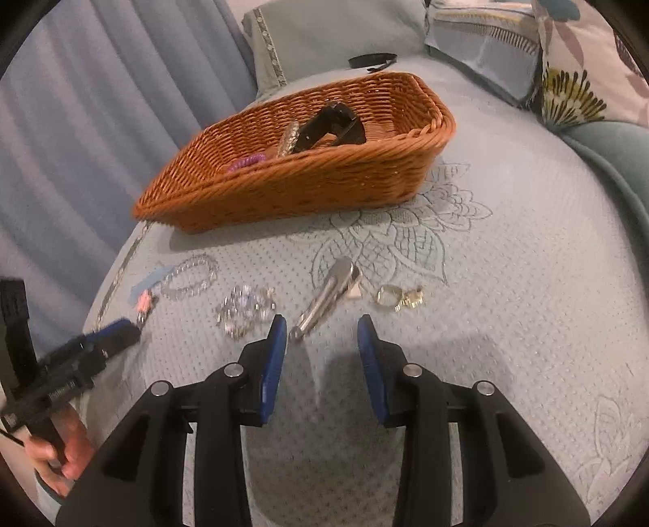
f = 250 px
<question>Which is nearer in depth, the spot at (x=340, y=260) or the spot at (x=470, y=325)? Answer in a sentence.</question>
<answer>The closer one is the spot at (x=470, y=325).</answer>
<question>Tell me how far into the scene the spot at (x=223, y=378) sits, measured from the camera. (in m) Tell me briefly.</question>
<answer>Looks like 0.069 metres.</answer>
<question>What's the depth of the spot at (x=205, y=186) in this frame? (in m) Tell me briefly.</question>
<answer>Approximately 0.155 metres.</answer>
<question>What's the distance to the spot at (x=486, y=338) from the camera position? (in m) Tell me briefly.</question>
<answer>Roughly 0.101 metres from the viewpoint.</answer>
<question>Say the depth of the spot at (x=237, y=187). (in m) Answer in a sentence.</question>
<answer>It's roughly 0.143 metres from the lens.</answer>
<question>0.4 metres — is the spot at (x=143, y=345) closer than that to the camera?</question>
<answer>yes</answer>
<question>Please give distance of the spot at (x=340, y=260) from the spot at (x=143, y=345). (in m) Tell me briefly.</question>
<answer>roughly 0.191 metres</answer>
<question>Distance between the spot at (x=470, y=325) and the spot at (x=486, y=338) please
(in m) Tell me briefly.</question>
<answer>Looks like 0.011 metres.</answer>
